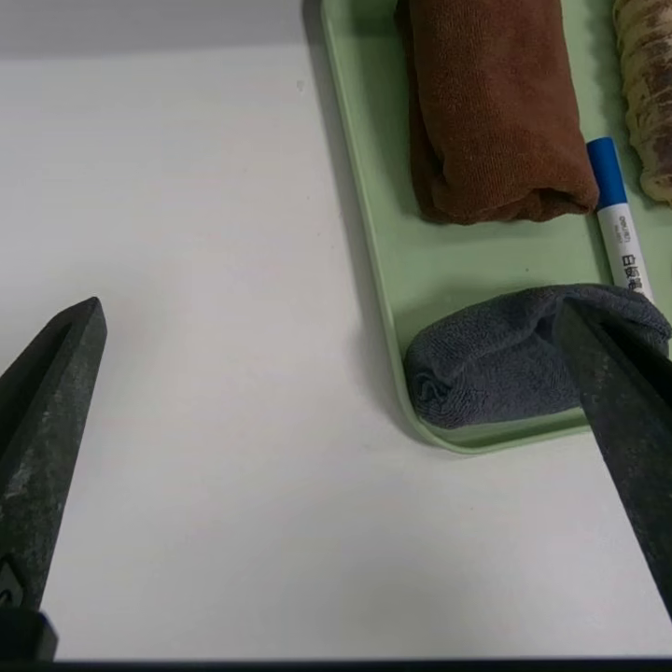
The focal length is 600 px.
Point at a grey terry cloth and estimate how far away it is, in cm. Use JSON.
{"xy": [486, 371], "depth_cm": 25.0}
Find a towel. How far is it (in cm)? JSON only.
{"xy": [498, 160], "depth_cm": 26.7}
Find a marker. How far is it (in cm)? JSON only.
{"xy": [623, 248], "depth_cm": 31.6}
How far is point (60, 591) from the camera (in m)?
0.254
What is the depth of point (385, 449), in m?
0.290
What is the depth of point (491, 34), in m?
0.274
